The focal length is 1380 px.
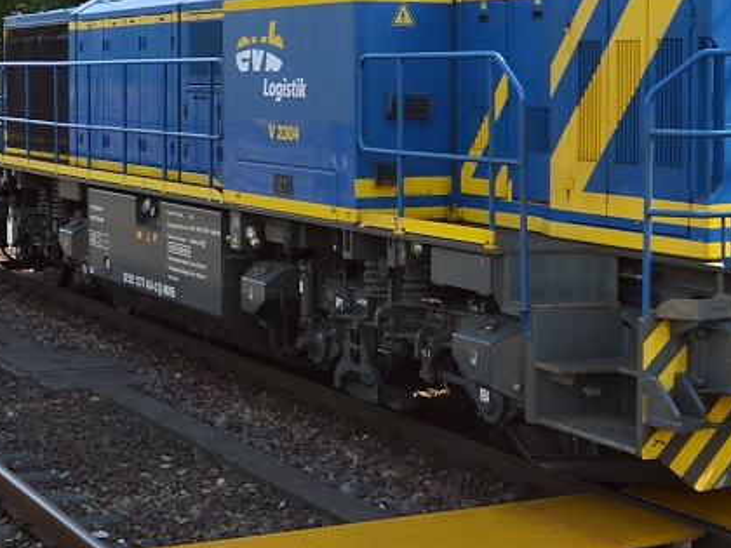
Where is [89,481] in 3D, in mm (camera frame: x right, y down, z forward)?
(-1496, 1110, 7723)

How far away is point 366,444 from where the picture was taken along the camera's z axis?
8.26 metres

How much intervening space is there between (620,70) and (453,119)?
1.45 metres

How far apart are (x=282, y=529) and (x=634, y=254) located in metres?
2.18

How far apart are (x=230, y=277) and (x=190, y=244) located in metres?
0.63

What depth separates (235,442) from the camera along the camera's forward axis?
8.39 m

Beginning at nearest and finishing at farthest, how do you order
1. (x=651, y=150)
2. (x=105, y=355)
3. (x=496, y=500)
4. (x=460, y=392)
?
(x=651, y=150)
(x=496, y=500)
(x=460, y=392)
(x=105, y=355)

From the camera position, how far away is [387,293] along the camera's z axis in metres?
8.26

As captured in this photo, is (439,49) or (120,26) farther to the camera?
(120,26)

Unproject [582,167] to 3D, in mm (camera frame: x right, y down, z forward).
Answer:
(1130, -556, 7158)

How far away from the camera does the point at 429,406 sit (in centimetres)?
894

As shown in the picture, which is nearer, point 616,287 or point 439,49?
point 616,287

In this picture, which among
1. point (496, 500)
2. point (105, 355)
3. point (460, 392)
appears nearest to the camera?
point (496, 500)

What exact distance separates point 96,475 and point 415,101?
9.04 feet

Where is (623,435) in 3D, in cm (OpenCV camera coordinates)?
(120, 74, 647)

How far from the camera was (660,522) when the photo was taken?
21.6 ft

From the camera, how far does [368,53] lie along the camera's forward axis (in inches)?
306

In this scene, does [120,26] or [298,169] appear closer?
[298,169]

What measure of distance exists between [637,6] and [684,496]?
8.08 ft

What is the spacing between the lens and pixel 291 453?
8.17 m

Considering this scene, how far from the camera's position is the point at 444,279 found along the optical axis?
7.34 m

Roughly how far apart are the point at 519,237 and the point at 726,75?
1.25m

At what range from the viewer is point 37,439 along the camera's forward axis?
8.54 metres
